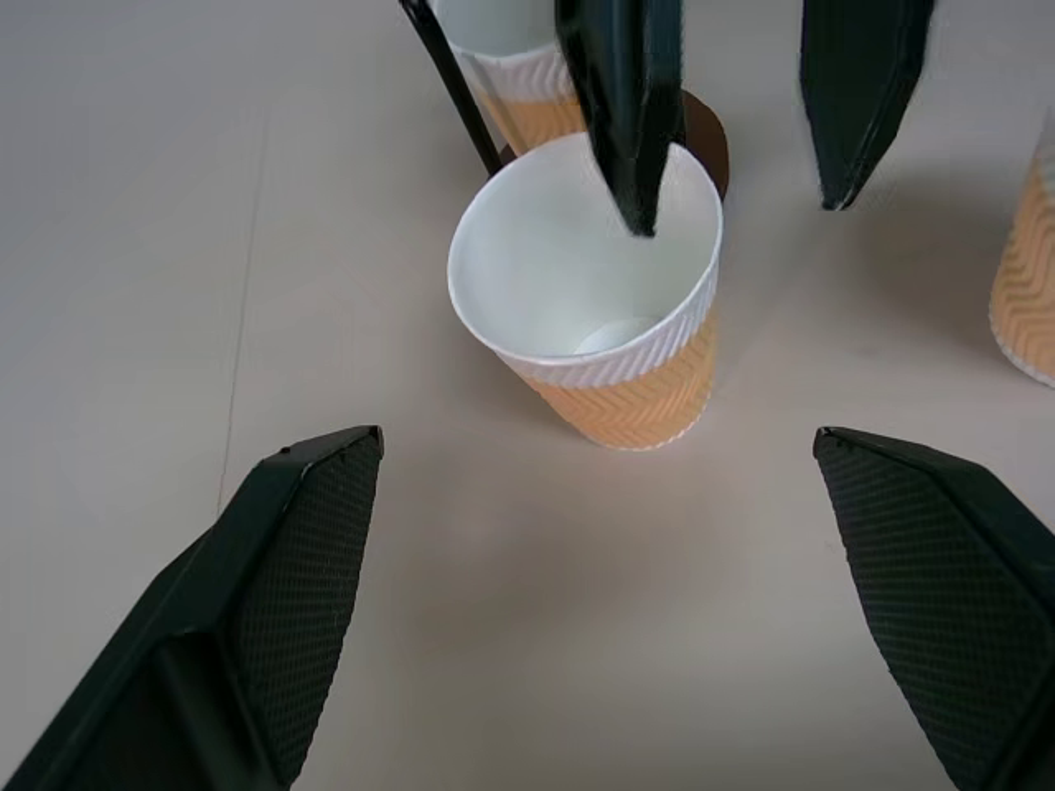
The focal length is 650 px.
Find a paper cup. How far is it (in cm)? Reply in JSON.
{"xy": [595, 312], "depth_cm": 23.7}
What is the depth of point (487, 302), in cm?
18.3
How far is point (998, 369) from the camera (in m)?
0.204
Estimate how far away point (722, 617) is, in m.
0.198
